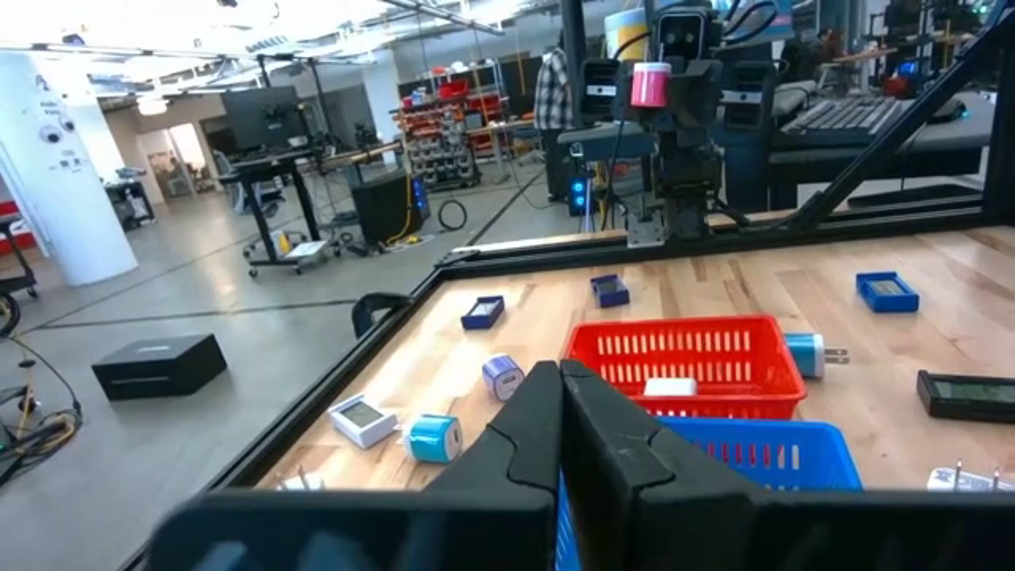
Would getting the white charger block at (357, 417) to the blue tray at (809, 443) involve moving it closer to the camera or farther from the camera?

closer

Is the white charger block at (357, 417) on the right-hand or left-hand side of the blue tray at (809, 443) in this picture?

left

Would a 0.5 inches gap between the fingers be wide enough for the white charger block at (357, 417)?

no

